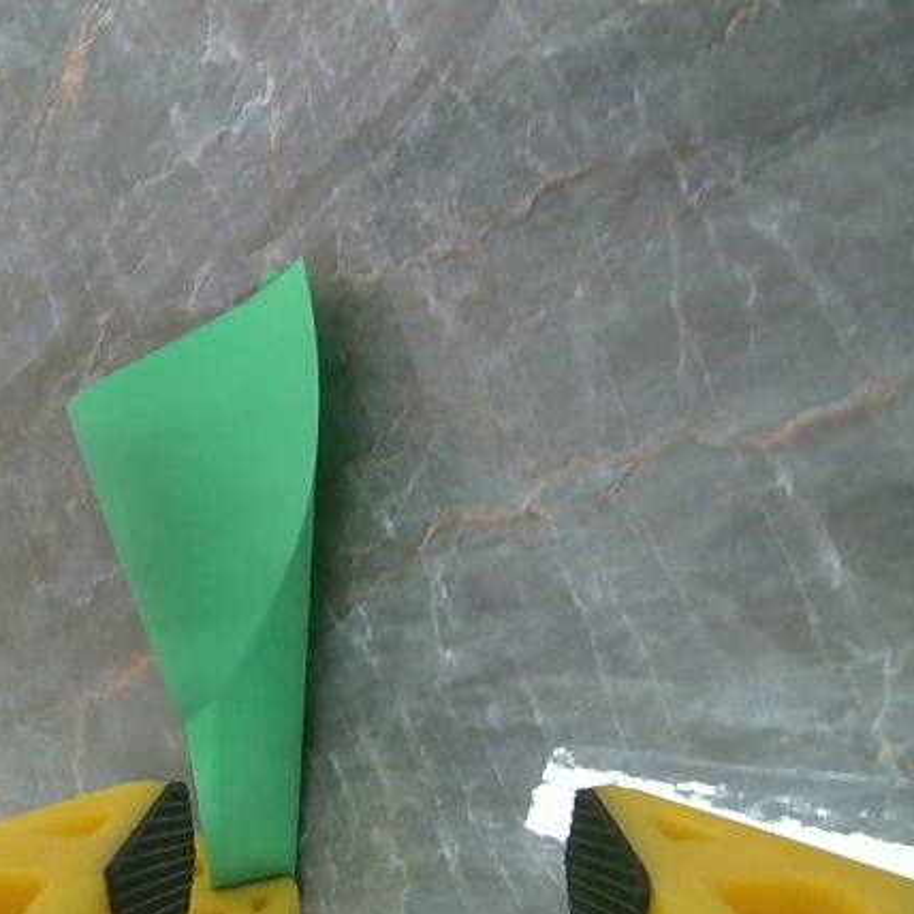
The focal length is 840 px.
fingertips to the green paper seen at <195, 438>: 13 centimetres.
